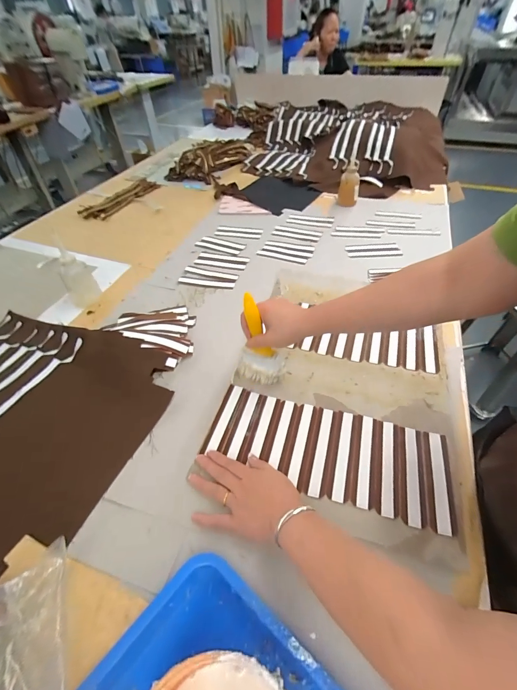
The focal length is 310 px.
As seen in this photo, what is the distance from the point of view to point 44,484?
0.470 m

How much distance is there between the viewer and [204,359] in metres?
0.594

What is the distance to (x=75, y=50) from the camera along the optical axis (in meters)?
1.901

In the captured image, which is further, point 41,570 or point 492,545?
point 492,545

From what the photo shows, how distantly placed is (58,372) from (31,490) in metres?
0.203

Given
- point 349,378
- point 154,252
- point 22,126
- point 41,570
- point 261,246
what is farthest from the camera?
point 22,126

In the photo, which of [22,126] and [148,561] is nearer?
[148,561]

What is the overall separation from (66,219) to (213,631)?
1.063 metres

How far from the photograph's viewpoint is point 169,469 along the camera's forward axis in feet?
1.484

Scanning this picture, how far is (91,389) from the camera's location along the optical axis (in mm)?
549

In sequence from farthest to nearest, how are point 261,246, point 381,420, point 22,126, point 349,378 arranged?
point 22,126
point 261,246
point 349,378
point 381,420

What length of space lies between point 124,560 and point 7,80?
2.793m

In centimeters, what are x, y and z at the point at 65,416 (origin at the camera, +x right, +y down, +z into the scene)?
(-32.9, 12.2, 52.6)

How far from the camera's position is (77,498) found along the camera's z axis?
18.38 inches

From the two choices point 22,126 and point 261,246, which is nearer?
point 261,246

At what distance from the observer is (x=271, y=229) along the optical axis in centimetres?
92.9

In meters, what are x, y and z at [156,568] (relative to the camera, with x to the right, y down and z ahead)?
(-0.121, 0.265, 0.367)

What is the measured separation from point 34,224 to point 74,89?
6.133ft

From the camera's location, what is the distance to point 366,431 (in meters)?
0.489

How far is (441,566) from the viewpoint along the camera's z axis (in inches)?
14.28

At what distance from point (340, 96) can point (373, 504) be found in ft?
6.830

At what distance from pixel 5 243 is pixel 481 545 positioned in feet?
3.951

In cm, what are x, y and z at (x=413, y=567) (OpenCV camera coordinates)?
(18.3, 26.3, 36.5)
